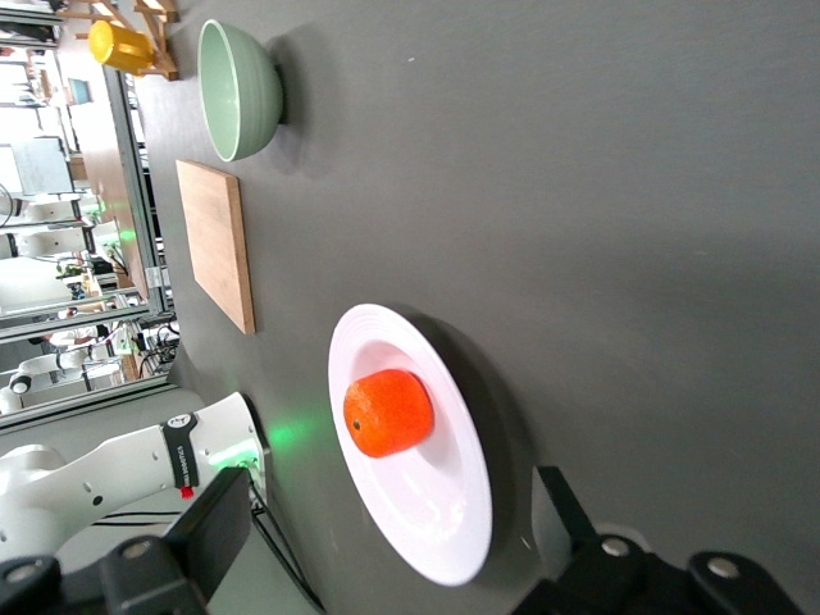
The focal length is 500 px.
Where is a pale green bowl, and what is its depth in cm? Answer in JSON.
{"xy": [240, 89], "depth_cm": 45.6}
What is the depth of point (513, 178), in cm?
28.0
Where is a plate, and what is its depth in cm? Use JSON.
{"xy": [426, 493], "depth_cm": 40.6}
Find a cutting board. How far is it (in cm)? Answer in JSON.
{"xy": [212, 204], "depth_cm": 77.5}
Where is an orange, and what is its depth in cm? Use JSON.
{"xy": [388, 409], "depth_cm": 36.1}
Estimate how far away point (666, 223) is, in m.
0.214
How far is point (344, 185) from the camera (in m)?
0.443
